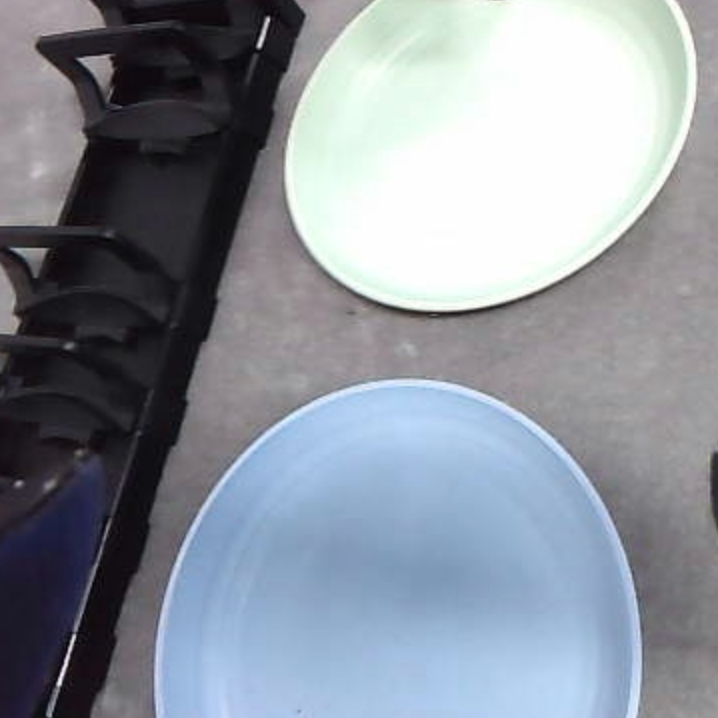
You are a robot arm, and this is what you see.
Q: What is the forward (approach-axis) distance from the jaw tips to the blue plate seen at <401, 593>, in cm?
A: 19.0
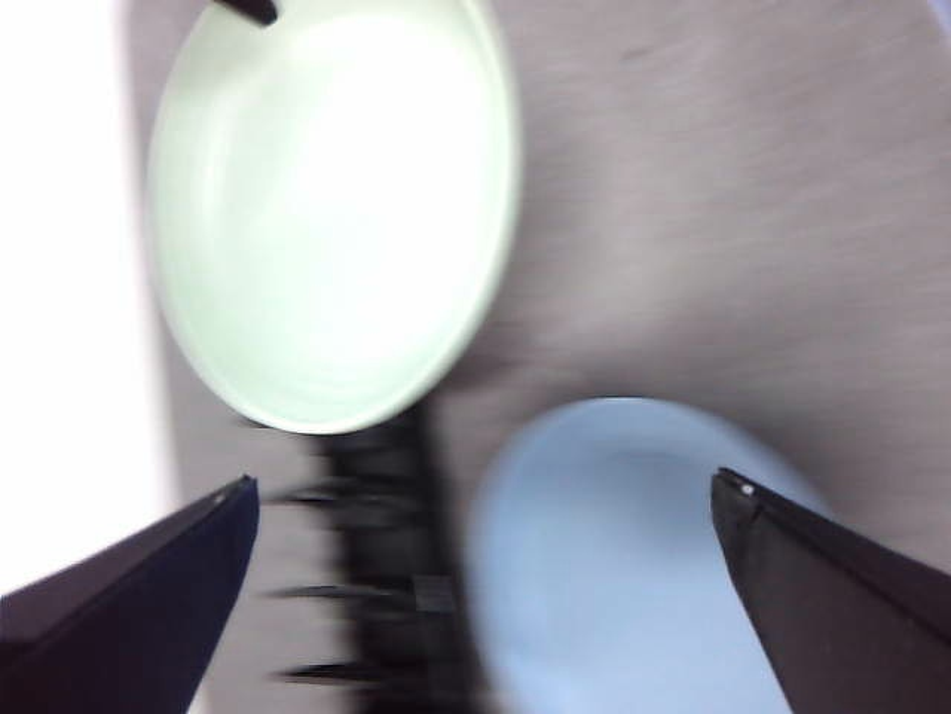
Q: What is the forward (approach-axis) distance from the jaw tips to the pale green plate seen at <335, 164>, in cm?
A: 20.9
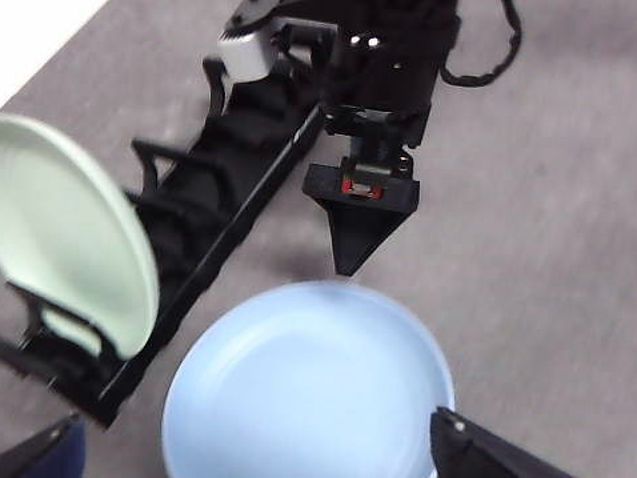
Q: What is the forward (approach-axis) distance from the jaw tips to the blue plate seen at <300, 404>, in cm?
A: 27.1
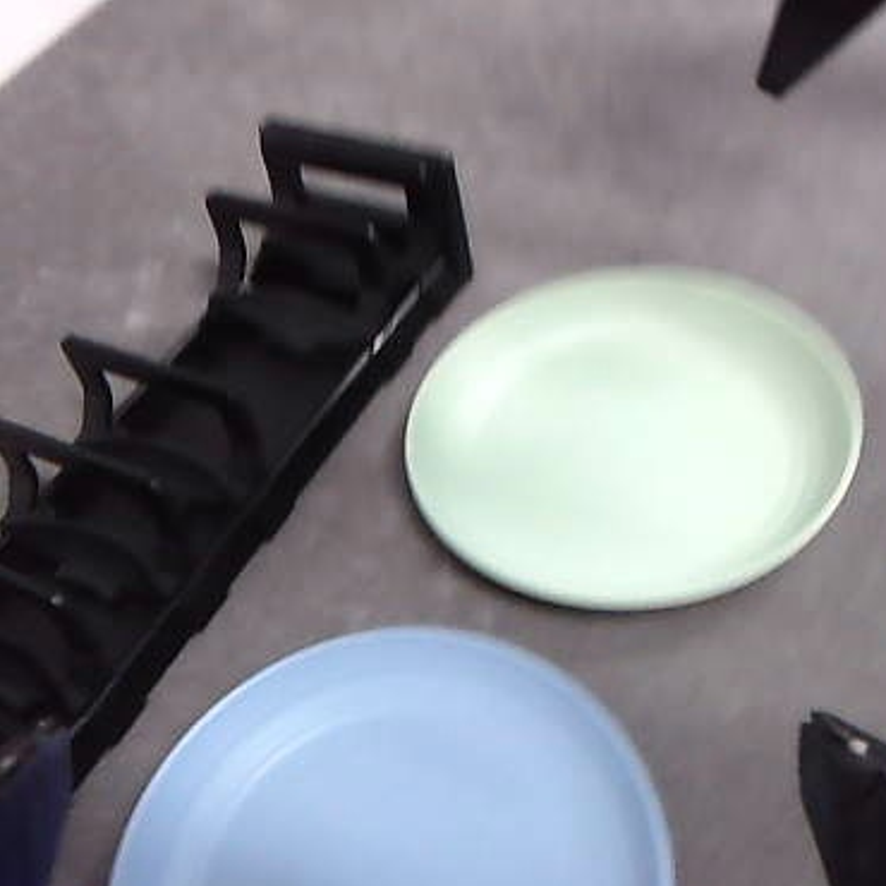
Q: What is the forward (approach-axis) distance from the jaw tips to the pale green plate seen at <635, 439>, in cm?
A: 38.0
